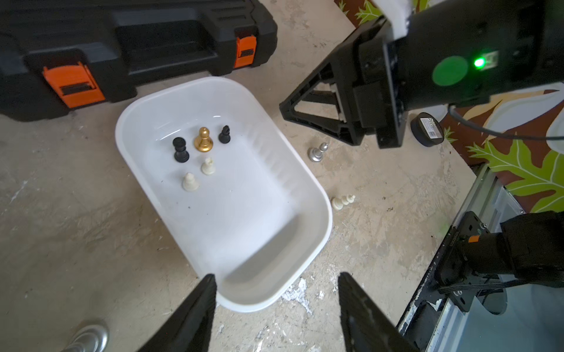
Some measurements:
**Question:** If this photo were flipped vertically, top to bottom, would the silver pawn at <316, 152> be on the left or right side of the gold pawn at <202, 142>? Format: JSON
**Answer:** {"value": "right"}

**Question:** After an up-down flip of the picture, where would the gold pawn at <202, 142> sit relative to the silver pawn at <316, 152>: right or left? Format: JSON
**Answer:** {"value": "left"}

